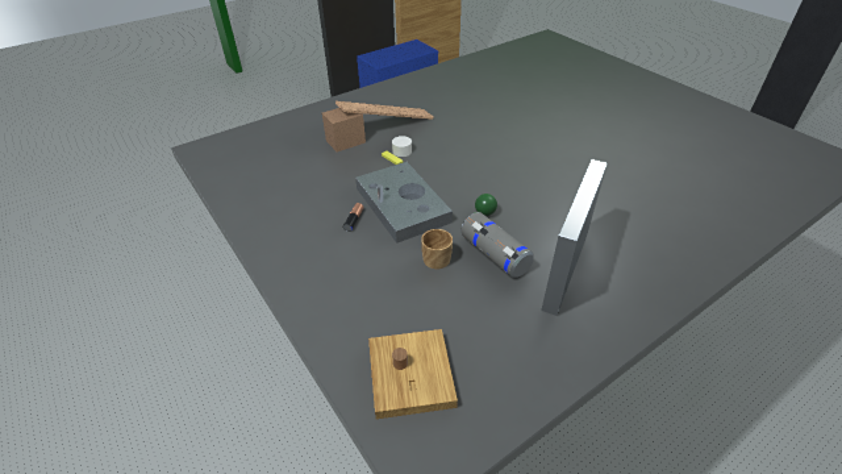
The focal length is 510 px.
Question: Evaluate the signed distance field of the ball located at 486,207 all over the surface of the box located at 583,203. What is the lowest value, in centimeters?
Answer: 14.4

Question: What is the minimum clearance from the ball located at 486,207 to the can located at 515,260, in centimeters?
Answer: 2.7

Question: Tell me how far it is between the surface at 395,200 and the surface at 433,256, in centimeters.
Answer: 17.0

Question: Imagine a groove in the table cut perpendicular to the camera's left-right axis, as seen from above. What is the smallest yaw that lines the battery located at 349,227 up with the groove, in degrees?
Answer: 15

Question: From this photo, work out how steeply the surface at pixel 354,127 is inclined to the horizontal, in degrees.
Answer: 90

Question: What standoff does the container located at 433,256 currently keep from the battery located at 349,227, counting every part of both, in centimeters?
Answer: 14.6

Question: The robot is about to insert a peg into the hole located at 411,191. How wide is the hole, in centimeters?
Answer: 5.3

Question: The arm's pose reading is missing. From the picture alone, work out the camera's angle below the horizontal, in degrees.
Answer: 42

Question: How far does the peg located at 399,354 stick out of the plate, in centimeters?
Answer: 2.3

